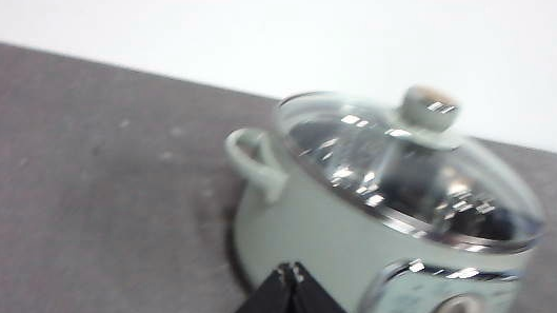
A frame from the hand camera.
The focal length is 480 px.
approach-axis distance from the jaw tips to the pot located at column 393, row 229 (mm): 165
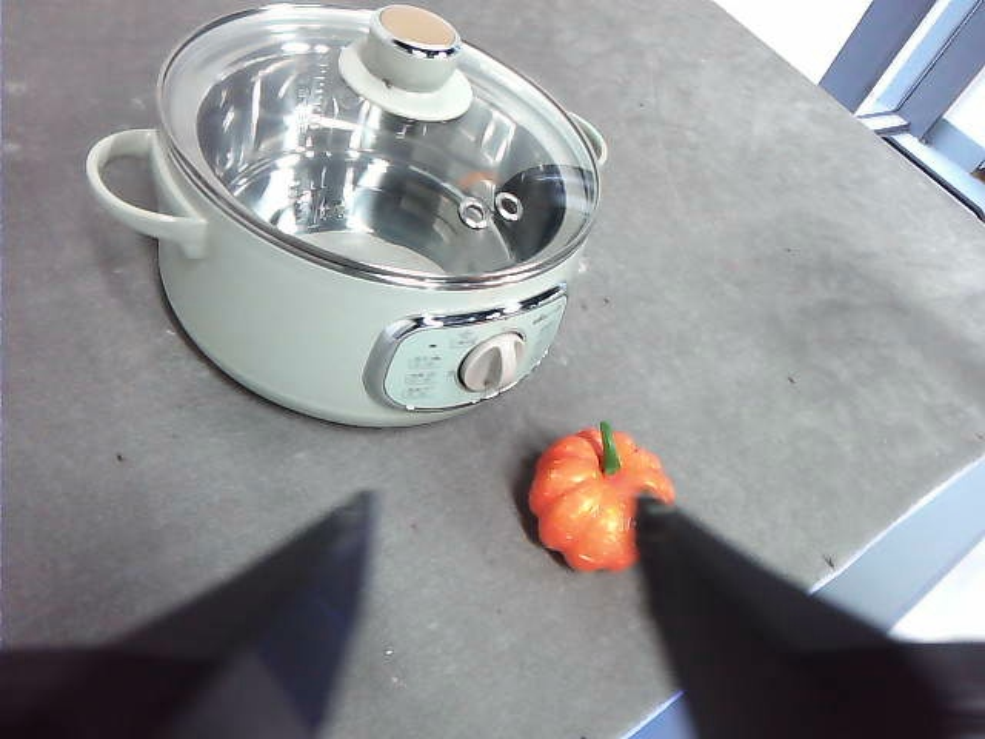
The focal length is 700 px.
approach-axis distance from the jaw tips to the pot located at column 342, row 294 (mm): 200
